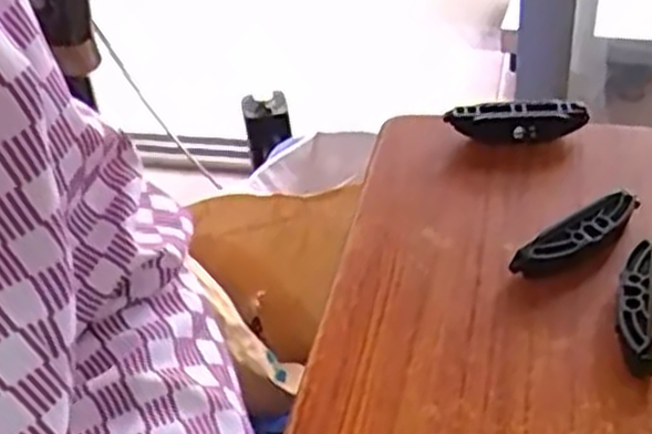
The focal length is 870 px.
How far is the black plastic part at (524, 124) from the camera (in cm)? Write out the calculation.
Opposite edges: (444, 121), (590, 115)
Physical span ≈ 8.6 cm
Span in pixels = sqrt((590 - 444)^2 + (121 - 115)^2) = 146 px
Distance from the camera = focal length * physical span / span in pixels = 870 * 8.6 / 146 = 51.2 cm
